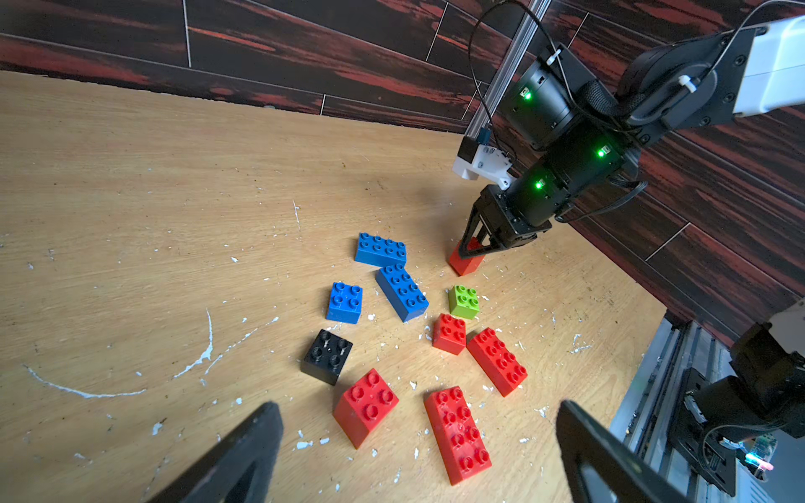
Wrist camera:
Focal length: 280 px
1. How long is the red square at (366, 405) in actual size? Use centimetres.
4.7
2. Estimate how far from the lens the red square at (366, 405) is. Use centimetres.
20.4
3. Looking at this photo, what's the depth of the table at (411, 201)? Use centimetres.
49.4
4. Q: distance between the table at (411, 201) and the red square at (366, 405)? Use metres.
0.347
